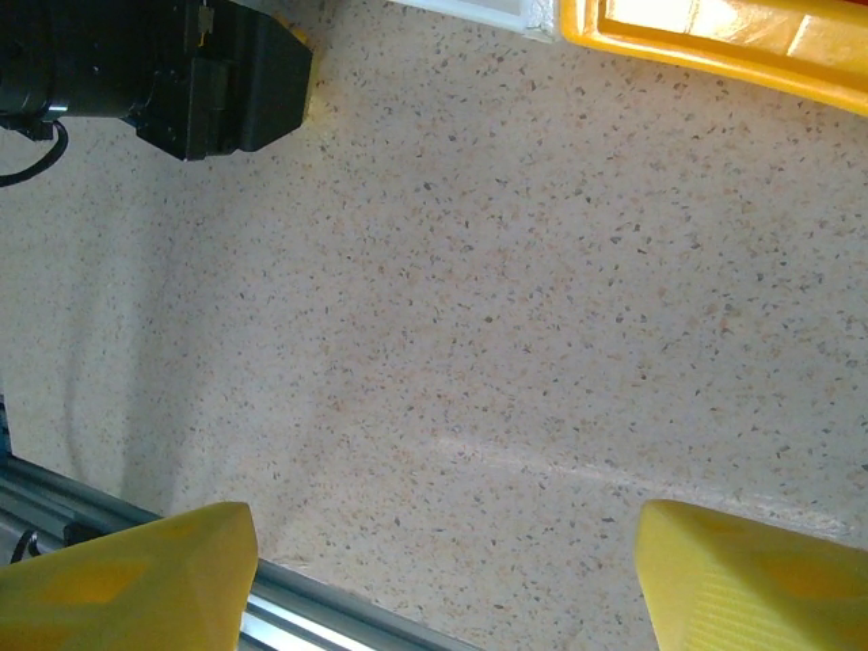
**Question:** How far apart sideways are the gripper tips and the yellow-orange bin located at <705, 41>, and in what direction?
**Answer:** 86 millimeters to the right

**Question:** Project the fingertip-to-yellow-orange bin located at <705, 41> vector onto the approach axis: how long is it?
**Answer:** Approximately 127 millimeters

